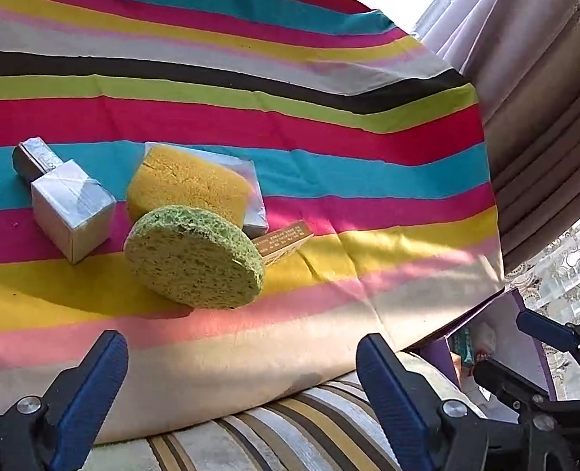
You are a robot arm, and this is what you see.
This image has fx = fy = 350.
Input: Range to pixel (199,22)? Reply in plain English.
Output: It's about 45.5 cm away.
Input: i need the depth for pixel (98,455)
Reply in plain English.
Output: Looks like 13.0 cm.
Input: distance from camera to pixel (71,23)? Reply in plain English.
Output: I'd say 31.2 cm.
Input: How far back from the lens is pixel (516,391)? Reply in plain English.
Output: Roughly 14.8 cm from the viewpoint.
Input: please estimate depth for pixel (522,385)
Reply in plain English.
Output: 14.9 cm from the camera.
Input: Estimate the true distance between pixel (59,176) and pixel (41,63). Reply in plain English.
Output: Just about 20.7 cm.
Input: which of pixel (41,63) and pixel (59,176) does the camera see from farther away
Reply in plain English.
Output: I'd go with pixel (41,63).
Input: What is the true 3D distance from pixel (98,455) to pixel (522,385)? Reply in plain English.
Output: The distance is about 22.9 cm.
